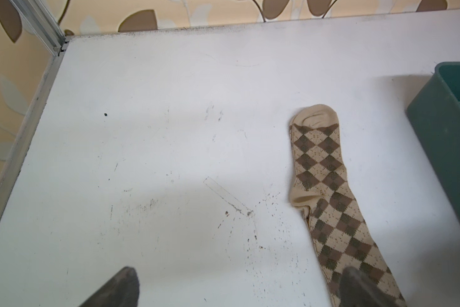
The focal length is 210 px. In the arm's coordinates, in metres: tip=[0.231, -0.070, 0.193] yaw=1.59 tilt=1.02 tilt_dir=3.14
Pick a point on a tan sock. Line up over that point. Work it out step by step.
Tan sock: at (321, 172)
Where the gripper would land: (232, 293)
Gap right in the image ~ 0.136 m
Gap up in the image ~ 0.147 m
Image right, in the arm's axes = (cos(yaw), sin(yaw)) = (cos(1.59), sin(1.59)) = (-0.019, 1.000)
Image up, in the arm's axes = (-sin(yaw), cos(yaw)) = (-1.000, -0.019)
Move = gap right * image right + gap up * image up = 0.136 * (-0.019, 1.000) + 0.147 * (-1.000, -0.019) = (-0.150, 0.133) m
Goal = tip + move = (0.231, -0.070) + (-0.150, 0.133) = (0.081, 0.063) m
Length of the move = sqrt((-0.150)**2 + 0.133**2) = 0.200 m
Lined up before moving (within 0.02 m)? 0.200 >= 0.02, so no
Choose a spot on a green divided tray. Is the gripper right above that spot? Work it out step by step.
Green divided tray: at (448, 153)
Where the gripper would land: (232, 293)
Gap right in the image ~ 0.318 m
Gap up in the image ~ 0.161 m
Image right, in the arm's axes = (cos(yaw), sin(yaw)) = (cos(1.59), sin(1.59)) = (-0.019, 1.000)
Image up, in the arm's axes = (-sin(yaw), cos(yaw)) = (-1.000, -0.019)
Move = gap right * image right + gap up * image up = 0.318 * (-0.019, 1.000) + 0.161 * (-1.000, -0.019) = (-0.167, 0.315) m
Goal = tip + move = (0.231, -0.070) + (-0.167, 0.315) = (0.064, 0.245) m
Length of the move = sqrt((-0.167)**2 + 0.315**2) = 0.357 m
Lined up (within 0.02 m)? 0.357 >= 0.02, so no
